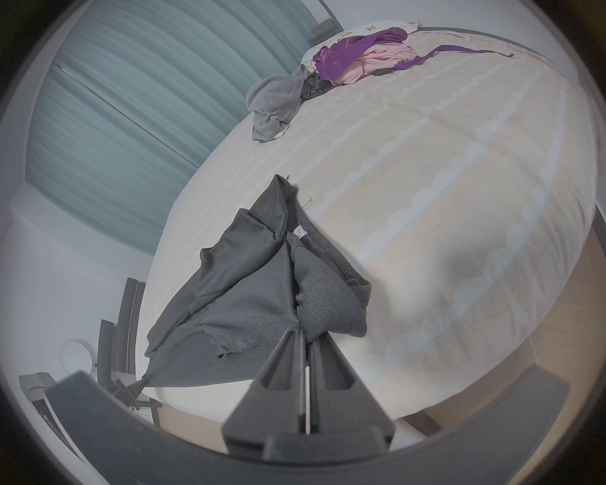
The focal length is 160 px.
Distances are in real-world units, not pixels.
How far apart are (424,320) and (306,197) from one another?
17.7 cm

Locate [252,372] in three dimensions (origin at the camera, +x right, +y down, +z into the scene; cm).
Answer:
(-5.1, 13.2, 13.6)

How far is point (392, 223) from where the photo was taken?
0.127 m

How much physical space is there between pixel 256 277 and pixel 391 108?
29.6 cm

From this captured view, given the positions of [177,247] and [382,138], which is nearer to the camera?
[382,138]

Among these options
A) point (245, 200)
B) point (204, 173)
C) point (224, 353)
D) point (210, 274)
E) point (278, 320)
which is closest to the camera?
point (278, 320)

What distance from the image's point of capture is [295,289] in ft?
0.446

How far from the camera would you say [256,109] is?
328 millimetres

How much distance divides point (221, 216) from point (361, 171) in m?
0.295

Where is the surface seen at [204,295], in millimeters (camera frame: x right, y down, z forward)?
(-149, 80, 219)

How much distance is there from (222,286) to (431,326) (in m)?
0.227

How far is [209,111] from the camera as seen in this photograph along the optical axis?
1.040 m

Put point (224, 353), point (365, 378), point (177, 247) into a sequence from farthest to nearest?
point (177, 247) > point (224, 353) > point (365, 378)

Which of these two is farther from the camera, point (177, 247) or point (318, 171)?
point (177, 247)

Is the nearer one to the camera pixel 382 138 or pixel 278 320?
pixel 278 320

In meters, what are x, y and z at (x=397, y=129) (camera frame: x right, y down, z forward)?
(0.118, -0.140, 0.160)

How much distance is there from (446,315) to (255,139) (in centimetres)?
48.9

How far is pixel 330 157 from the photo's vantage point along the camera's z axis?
0.208 metres

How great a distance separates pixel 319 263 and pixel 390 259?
0.184ft

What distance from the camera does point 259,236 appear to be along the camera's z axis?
198mm

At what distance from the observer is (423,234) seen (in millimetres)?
108

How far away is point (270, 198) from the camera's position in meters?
0.201

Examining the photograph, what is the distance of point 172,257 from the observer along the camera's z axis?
486mm
